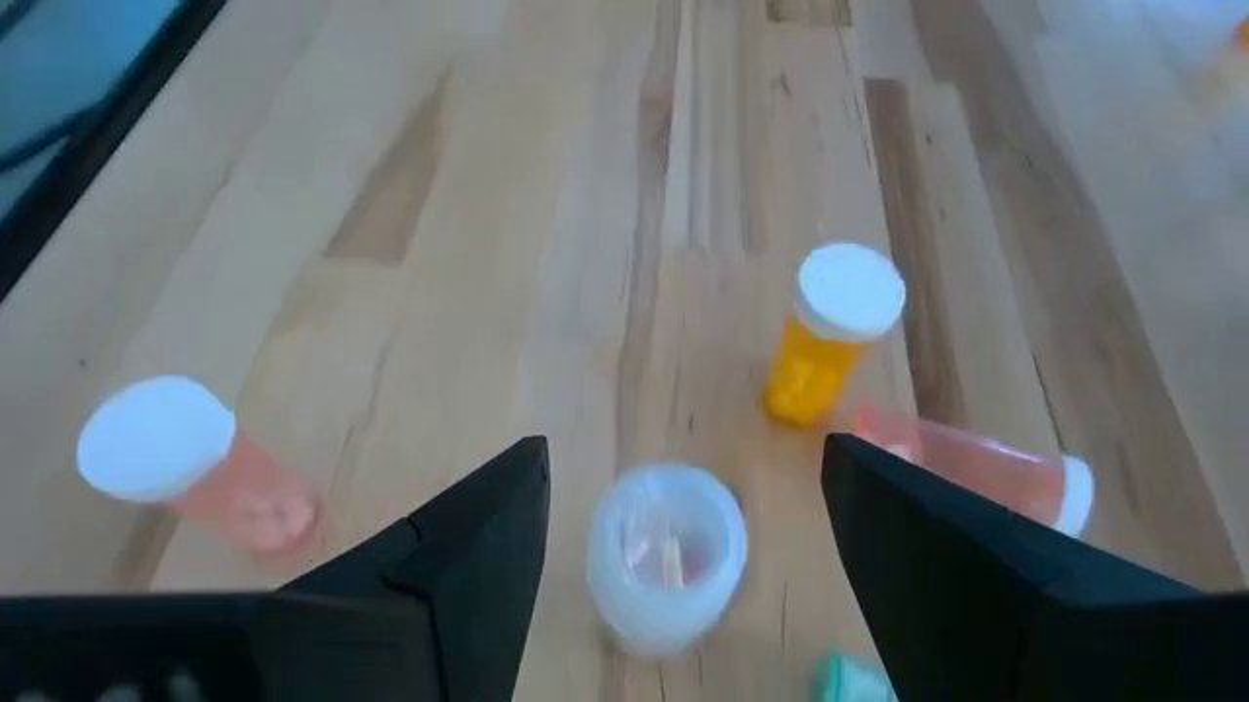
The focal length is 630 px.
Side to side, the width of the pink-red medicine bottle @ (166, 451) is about 26mm.
